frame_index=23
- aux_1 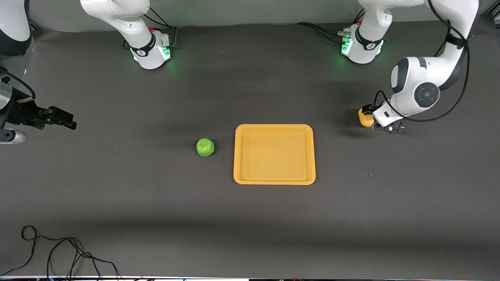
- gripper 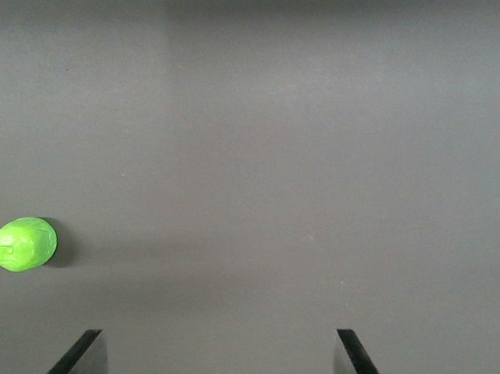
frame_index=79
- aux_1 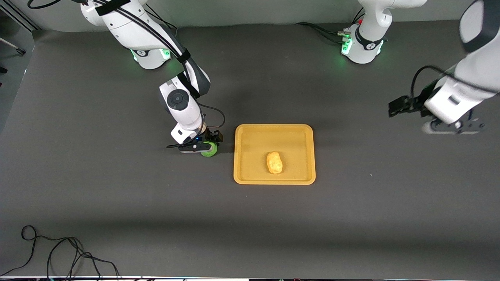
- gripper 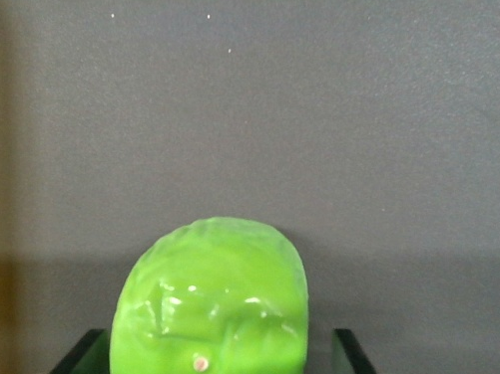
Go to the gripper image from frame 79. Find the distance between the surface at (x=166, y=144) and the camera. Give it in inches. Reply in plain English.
The z-distance from the camera to the surface at (x=166, y=144) is 6.9 inches.
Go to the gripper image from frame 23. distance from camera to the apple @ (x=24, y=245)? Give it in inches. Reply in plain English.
The apple @ (x=24, y=245) lies at roughly 20.2 inches from the camera.
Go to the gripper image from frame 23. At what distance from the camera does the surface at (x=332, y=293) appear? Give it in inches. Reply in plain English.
The camera's distance to the surface at (x=332, y=293) comes out to 23.2 inches.
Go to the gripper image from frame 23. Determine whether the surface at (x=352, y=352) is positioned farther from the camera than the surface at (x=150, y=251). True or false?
False.
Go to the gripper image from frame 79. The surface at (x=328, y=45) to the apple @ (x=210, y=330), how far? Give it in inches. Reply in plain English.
The distance of the surface at (x=328, y=45) from the apple @ (x=210, y=330) is about 5.0 inches.
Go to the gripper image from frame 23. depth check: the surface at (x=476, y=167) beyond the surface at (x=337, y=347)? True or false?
True.
